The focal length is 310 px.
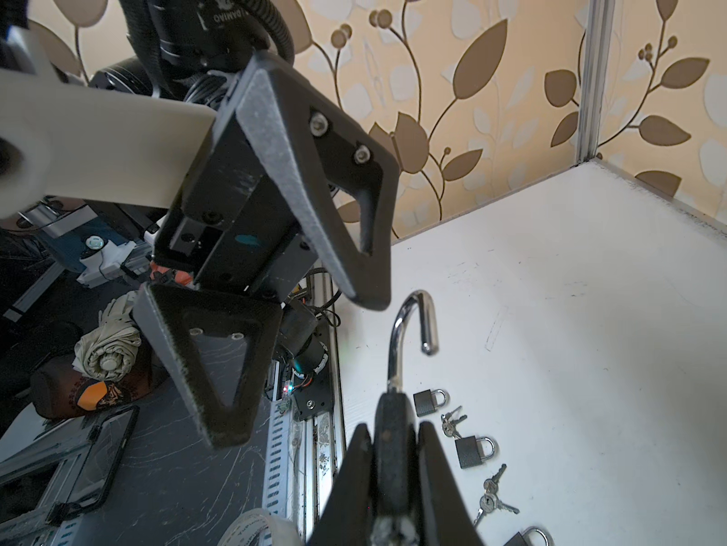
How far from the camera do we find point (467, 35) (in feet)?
1.900

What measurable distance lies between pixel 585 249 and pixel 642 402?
27.6 cm

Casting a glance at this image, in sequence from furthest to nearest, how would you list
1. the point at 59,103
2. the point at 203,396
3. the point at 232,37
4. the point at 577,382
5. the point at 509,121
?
the point at 509,121
the point at 577,382
the point at 232,37
the point at 203,396
the point at 59,103

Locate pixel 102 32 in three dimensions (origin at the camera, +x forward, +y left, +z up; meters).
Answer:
(0.537, 0.418, 0.365)

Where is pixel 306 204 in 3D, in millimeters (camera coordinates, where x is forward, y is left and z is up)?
(93, 16, 19)

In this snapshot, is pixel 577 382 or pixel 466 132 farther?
pixel 466 132

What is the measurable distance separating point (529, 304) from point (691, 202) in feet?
1.263

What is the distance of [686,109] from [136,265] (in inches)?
63.09

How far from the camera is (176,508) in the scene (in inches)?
20.36

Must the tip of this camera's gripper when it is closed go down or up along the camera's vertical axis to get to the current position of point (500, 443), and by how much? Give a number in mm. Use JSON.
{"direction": "down", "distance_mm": 163}

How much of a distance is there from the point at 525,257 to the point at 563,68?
0.424m

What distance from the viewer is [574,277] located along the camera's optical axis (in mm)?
508

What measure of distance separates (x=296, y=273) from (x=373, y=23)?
576mm

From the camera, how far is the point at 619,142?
63.9 cm

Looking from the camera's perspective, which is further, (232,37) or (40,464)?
(40,464)

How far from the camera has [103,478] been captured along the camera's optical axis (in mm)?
601

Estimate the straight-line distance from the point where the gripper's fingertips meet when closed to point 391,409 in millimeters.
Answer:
15

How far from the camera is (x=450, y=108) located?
0.657 m

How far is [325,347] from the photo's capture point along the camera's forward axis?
597 millimetres

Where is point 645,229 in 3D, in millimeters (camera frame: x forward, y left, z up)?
(513, -527, 76)

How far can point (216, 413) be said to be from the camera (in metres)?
0.132

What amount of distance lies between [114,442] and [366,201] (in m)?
0.776

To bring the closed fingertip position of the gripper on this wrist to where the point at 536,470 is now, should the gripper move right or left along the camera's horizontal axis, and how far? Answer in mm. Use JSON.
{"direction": "right", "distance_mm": 203}

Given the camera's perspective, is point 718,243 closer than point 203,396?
No

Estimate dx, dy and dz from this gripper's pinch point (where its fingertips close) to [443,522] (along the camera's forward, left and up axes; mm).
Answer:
(-36, -6, 3)

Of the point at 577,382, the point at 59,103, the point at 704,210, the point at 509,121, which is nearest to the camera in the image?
the point at 59,103

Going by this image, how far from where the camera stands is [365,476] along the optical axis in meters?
0.073
